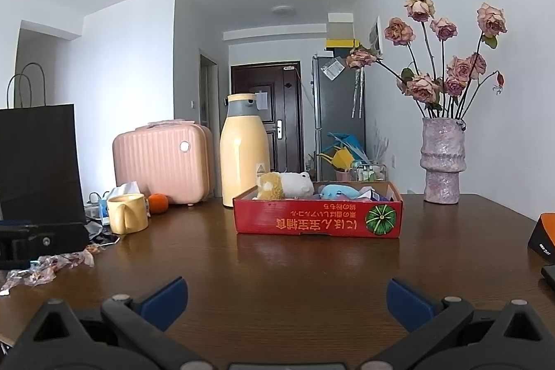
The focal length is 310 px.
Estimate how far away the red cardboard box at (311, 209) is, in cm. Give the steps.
True size ≈ 32.6 cm
Edge pixels: (234, 209), (402, 209)
Size in the image = 402 − 234 = 168 px
Distance = focal length × true size / size in the image = 310 × 32.6 / 168 = 60.2 cm
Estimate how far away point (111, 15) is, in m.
2.678
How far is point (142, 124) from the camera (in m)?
2.949
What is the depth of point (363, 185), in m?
0.767
